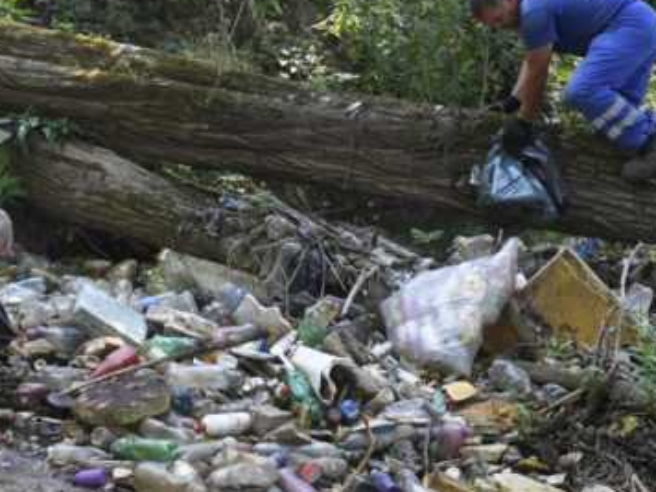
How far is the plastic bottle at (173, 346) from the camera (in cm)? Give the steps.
Edge pixels: (145, 354), (196, 339)
Real span ≈ 22.4 cm
Span in pixels = √((196 - 145)² + (354 - 339)²) = 53 px
Focal length ≈ 1120 px
Depth = focal length × real span / span in pixels = 1120 × 22.4 / 53 = 473.4 cm
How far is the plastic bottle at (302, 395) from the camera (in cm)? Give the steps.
Edge pixels: (288, 369), (317, 423)
Real span ≈ 23.6 cm
Span in pixels = √((317 - 288)² + (423 - 369)²) = 61 px
Depth = focal length × real span / span in pixels = 1120 × 23.6 / 61 = 433.3 cm
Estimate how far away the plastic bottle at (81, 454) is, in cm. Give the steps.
Edge pixels: (46, 455), (108, 455)
Real span ≈ 22.3 cm
Span in pixels = 108 - 46 = 62 px
Depth = focal length × real span / span in pixels = 1120 × 22.3 / 62 = 402.8 cm
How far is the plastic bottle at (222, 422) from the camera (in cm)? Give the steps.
Edge pixels: (200, 426), (251, 422)
Real span ≈ 19.2 cm
Span in pixels = √((251 - 200)² + (426 - 422)²) = 51 px
Depth = focal length × real span / span in pixels = 1120 × 19.2 / 51 = 421.6 cm
